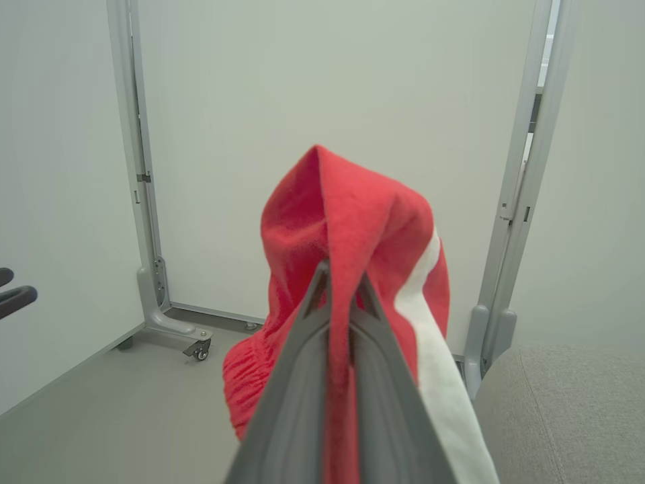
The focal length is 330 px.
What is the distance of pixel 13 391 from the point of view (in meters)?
0.647

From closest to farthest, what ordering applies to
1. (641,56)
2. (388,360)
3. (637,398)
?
1. (388,360)
2. (637,398)
3. (641,56)

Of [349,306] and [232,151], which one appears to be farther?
[232,151]

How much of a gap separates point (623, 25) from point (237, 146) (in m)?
0.877

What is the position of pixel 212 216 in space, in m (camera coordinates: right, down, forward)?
(-0.322, -0.073, 0.968)

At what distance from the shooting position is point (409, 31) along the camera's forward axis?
0.705 m

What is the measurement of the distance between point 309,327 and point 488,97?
0.794m

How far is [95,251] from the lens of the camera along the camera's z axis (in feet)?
2.599

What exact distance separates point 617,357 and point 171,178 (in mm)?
1064

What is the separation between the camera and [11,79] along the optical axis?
22.98 inches

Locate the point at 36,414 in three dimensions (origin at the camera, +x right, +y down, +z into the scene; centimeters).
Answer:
(-67.6, 40.8, 75.7)

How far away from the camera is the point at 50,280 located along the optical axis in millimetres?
697

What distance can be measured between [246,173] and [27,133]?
1.502ft

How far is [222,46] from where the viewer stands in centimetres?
81.9

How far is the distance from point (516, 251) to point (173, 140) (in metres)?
0.949

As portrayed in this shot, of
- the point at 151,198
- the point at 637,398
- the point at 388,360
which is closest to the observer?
the point at 388,360

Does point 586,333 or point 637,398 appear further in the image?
point 586,333

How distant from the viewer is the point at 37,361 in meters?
0.688

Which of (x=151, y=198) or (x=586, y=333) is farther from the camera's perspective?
(x=151, y=198)

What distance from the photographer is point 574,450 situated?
0.320 metres

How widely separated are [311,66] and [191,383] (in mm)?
857

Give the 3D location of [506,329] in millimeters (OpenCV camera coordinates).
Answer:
(459, 217, 805)

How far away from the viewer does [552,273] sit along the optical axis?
75.4cm
